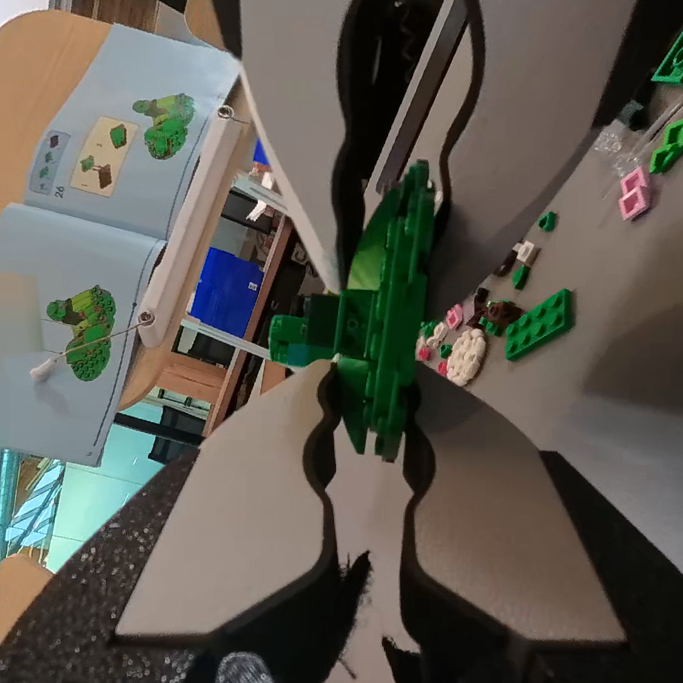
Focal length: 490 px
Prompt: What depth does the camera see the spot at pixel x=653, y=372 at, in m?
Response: roughly 0.129 m

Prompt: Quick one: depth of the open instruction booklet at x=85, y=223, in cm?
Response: roughly 40.6 cm

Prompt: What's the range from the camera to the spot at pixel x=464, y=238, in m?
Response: roughly 0.106 m

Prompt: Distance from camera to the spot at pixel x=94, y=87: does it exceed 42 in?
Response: no

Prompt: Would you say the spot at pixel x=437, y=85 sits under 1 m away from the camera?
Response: yes

